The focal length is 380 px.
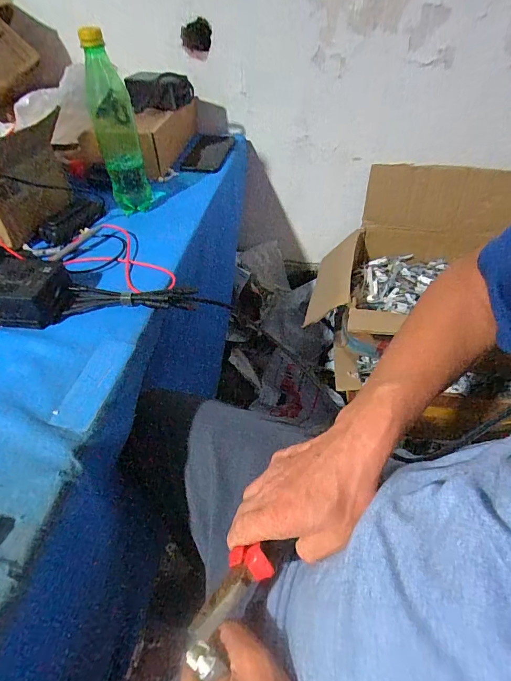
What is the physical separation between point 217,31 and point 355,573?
0.950 meters

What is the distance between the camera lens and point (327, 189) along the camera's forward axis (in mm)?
954

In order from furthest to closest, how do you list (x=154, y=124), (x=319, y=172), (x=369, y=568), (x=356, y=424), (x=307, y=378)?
1. (x=307, y=378)
2. (x=319, y=172)
3. (x=154, y=124)
4. (x=356, y=424)
5. (x=369, y=568)

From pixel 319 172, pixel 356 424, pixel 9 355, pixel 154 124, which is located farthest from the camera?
pixel 319 172

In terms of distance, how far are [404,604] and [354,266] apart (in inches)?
33.03

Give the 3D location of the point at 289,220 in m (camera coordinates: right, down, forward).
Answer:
(0.090, -0.319, 1.015)

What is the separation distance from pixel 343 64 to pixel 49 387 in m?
0.789

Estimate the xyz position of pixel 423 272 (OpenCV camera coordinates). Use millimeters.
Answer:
(413, -167, 944)

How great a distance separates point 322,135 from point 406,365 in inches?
29.03

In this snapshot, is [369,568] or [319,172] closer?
[369,568]

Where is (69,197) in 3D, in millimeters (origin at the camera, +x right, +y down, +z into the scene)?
(-297, -229, 612)

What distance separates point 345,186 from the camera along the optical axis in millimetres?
945

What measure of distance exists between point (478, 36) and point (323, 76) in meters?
0.280

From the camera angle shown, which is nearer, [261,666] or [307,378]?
[261,666]

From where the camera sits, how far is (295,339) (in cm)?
108.2

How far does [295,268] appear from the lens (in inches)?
41.90

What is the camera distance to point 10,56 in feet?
2.402

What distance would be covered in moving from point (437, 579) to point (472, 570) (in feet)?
0.073

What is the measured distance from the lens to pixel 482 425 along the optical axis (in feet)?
1.001

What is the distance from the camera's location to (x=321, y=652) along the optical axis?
240 mm

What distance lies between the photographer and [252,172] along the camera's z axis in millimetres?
903

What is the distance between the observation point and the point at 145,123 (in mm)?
789

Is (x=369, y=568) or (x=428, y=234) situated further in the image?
(x=428, y=234)
